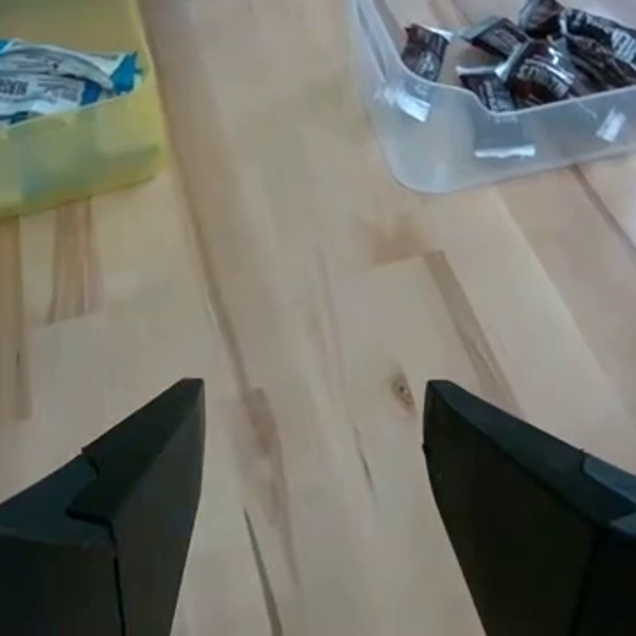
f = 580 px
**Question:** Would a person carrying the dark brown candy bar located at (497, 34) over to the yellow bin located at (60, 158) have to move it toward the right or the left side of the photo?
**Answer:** left

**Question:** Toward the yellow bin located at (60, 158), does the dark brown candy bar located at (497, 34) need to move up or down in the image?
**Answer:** down

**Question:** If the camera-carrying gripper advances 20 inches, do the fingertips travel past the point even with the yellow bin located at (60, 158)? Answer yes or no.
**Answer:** yes

